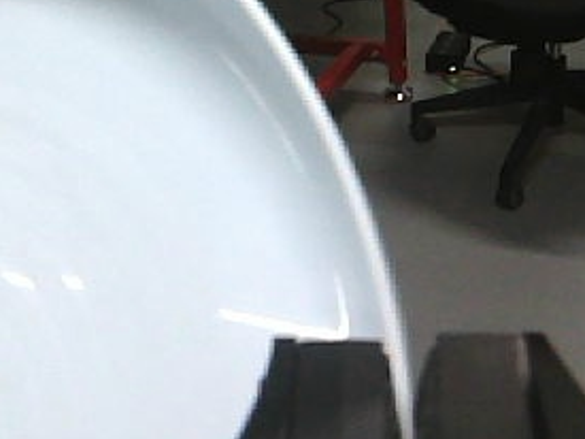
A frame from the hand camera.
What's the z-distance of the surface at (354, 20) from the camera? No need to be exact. Depth: 293 cm.
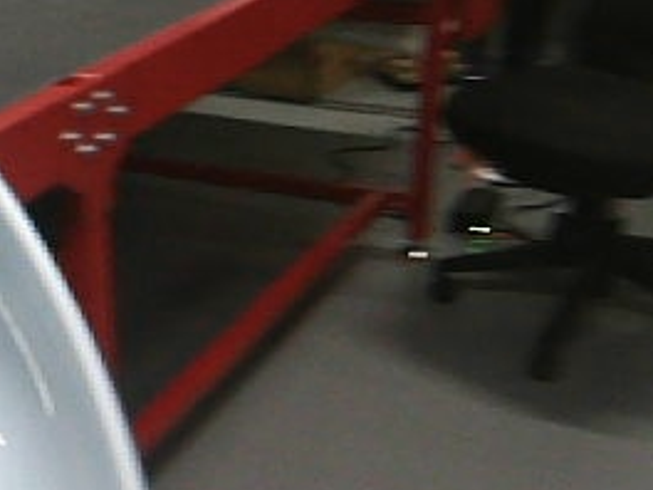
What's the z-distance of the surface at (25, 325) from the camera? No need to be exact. Depth: 15 cm.
